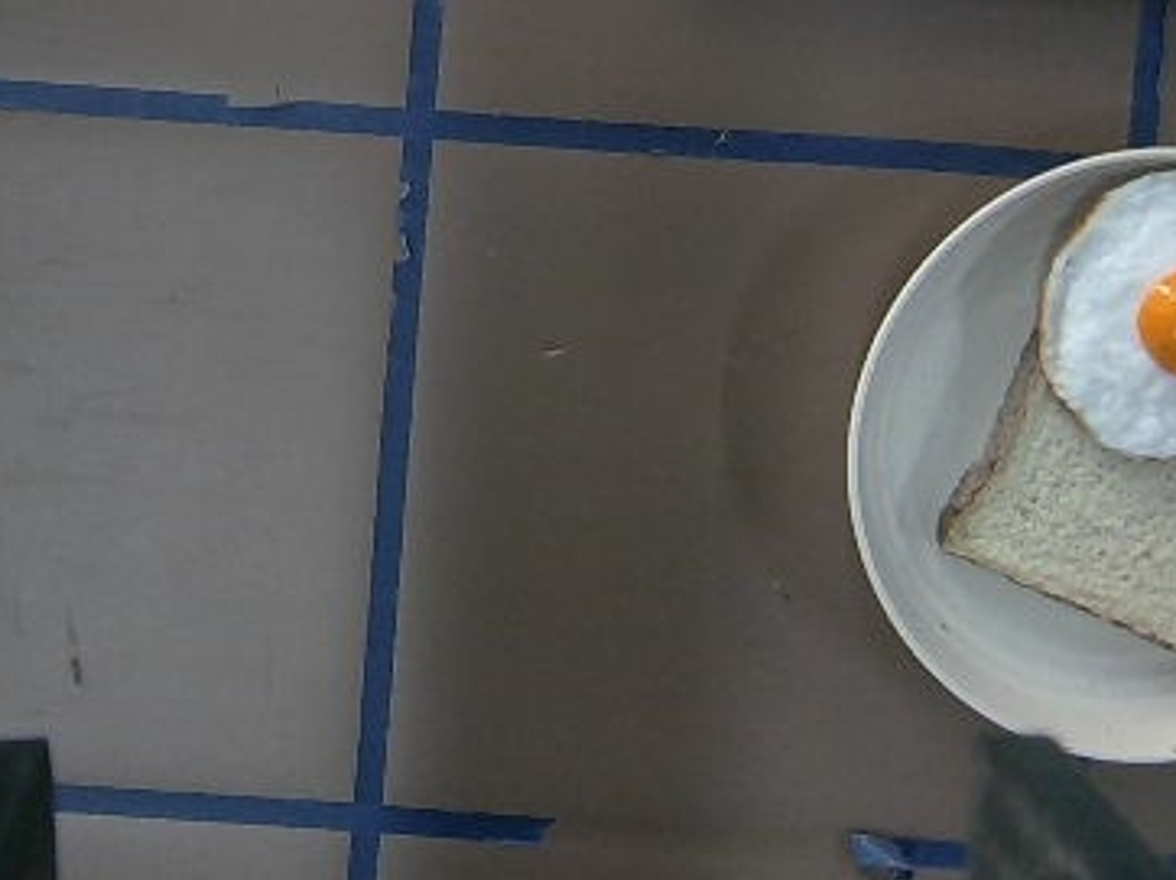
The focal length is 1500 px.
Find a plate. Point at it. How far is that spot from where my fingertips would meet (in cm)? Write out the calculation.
Where the fingertips would meet: pixel (498, 775), depth ~ 16.0 cm
Plate: pixel (1018, 654), depth ~ 50.2 cm
Forward = object depth - fingertip depth = 50.2 - 16.0 = 34.2 cm
Right of the fingertips ~ 19.9 cm
Down from the fingertips ~ 8.4 cm
Distance = sqrt(forward**2 + right**2 + down**2) = sqrt(34.2**2 + 19.9**2 + 8.4**2) = 40.5 cm
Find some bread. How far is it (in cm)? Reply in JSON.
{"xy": [1171, 547], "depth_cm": 49.0}
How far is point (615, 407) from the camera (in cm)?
50.8
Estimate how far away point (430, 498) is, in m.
0.511
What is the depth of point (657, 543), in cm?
51.1
